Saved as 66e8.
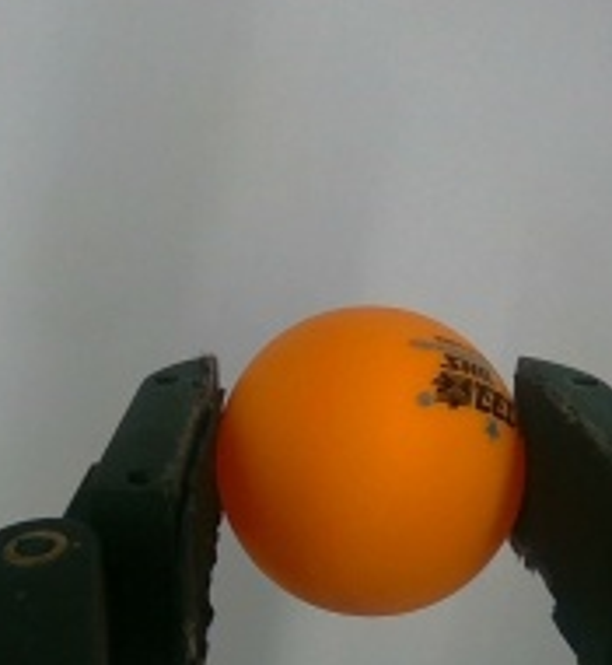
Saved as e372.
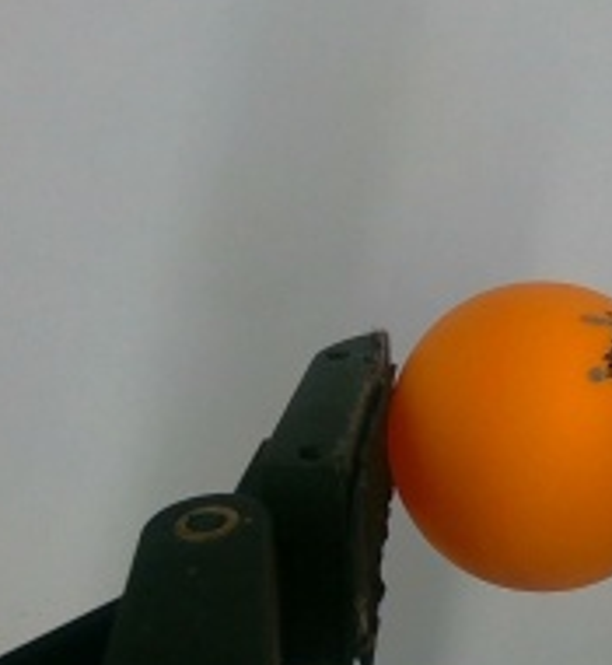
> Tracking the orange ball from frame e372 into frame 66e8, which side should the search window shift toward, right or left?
left
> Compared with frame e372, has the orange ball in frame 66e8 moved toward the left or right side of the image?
left
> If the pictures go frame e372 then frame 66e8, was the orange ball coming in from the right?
yes
